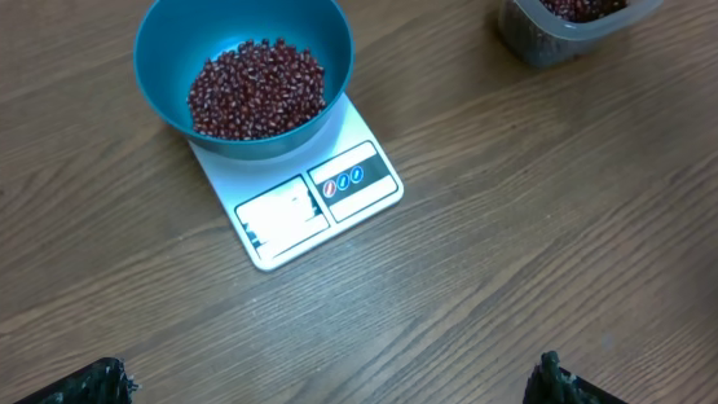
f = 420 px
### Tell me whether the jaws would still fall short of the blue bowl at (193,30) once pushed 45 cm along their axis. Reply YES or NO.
NO

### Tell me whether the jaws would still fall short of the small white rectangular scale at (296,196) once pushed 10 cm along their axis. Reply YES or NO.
YES

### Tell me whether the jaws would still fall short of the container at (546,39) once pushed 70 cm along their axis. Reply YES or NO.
NO

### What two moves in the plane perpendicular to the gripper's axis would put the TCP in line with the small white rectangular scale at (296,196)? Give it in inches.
You'd move 1.3 in to the left and 2.5 in down.

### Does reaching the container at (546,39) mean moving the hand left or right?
The answer is right.

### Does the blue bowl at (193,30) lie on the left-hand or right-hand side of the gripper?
That's left.

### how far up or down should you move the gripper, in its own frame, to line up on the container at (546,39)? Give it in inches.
The up/down offset of the container at (546,39) from the tool axis, in the gripper frame, is 2.5 in up.

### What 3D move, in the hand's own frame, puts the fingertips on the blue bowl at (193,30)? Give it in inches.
In the end effector's own frame, reaching the blue bowl at (193,30) takes a move of 4.9 in to the left, 2.8 in up and 13.2 in forward.

